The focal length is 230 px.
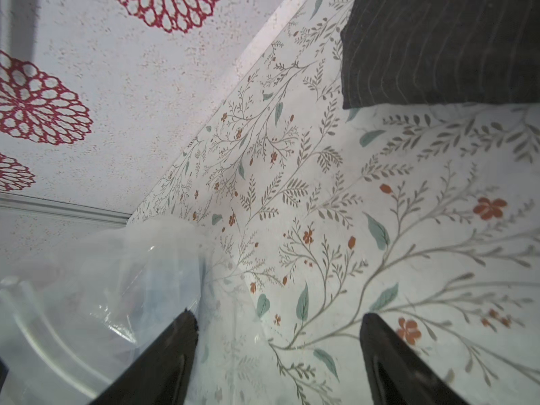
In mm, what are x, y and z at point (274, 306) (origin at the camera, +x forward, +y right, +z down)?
(246, 6, 104)

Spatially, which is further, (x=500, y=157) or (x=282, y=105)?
(x=282, y=105)

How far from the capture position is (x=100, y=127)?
0.52 metres

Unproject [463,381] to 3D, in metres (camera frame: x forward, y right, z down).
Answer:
(0.130, 0.114, 0.098)

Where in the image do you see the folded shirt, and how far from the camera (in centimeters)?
(465,53), 13.5 centimeters

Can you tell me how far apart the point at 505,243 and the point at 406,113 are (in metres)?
0.11

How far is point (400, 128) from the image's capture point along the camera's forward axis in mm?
185

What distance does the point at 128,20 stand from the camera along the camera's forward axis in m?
0.35

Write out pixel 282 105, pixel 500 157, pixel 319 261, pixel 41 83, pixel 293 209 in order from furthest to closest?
1. pixel 41 83
2. pixel 282 105
3. pixel 293 209
4. pixel 319 261
5. pixel 500 157

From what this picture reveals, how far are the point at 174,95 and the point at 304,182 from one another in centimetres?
37.0

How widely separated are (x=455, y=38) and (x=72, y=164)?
784 millimetres

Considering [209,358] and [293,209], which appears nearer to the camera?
[293,209]

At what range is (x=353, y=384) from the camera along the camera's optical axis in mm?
174

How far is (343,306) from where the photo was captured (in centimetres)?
19.1

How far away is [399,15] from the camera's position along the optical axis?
181 mm

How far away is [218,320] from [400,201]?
0.883 ft

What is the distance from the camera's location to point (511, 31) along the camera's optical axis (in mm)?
124

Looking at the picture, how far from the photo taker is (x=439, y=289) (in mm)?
146
